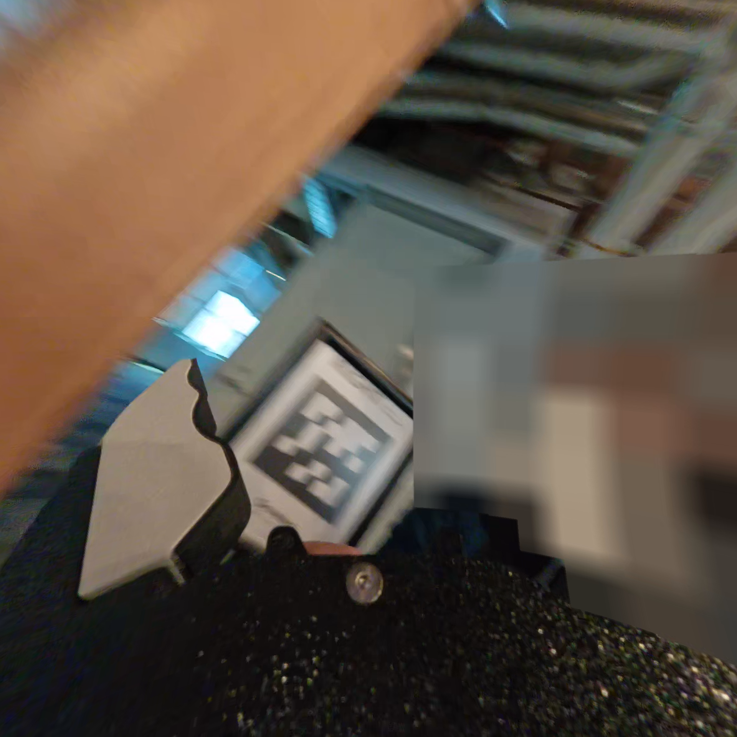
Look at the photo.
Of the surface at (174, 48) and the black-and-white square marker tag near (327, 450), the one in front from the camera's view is the surface at (174, 48).
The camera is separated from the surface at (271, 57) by 299 mm.
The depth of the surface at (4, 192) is 212 mm.
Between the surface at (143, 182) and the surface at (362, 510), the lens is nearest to the surface at (143, 182).
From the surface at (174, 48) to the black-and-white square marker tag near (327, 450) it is 434 mm.
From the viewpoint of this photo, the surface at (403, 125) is 1998 mm away.
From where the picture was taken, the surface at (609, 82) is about 1265 mm away.
